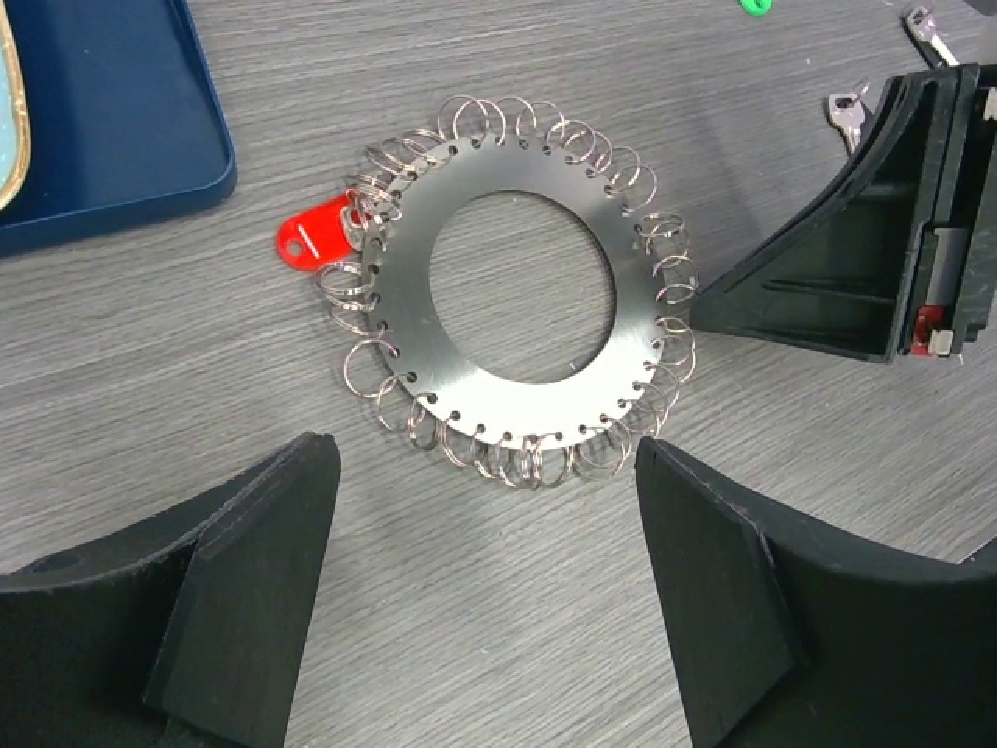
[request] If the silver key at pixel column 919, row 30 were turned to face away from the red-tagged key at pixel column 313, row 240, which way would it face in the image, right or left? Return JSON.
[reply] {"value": "right"}
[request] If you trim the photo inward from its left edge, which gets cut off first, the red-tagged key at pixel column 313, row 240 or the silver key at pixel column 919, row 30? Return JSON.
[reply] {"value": "the red-tagged key"}
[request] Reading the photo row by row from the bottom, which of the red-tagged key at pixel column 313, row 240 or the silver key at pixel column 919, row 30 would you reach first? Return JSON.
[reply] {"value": "the red-tagged key"}
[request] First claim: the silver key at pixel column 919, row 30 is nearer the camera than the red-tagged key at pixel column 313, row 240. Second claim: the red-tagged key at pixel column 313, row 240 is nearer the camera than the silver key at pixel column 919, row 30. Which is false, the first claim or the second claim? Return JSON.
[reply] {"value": "the first claim"}
